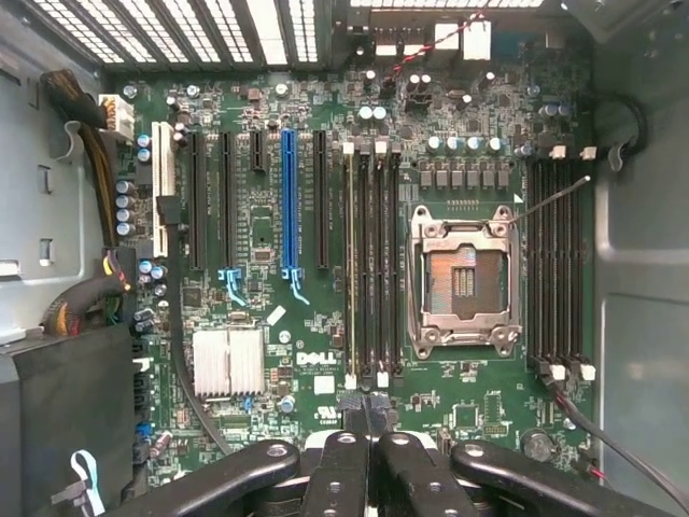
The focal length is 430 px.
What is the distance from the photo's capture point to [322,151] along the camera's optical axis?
0.275 meters

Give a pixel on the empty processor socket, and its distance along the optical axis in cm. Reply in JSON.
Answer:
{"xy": [464, 280], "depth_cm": 28.5}

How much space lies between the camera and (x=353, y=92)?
11.14 inches

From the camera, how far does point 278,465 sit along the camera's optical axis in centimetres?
9.3

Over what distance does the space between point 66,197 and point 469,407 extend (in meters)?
0.284

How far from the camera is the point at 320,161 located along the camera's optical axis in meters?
0.277

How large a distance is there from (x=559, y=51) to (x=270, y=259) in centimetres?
22.9

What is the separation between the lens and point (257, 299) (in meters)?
0.283

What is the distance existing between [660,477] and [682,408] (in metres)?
0.039

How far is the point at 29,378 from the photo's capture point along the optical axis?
0.173 metres

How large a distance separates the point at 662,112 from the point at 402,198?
0.153 m

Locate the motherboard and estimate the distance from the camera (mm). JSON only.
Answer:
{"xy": [268, 322], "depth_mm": 283}

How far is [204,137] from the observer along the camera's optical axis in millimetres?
278

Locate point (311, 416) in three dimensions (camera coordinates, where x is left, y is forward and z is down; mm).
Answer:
(21, 285, 103)

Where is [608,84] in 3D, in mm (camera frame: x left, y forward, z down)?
(-172, 272, -117)

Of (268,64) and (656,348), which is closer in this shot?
(656,348)

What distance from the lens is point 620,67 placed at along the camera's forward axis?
261 mm

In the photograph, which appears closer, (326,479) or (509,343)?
(326,479)

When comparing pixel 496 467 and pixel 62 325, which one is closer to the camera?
pixel 496 467
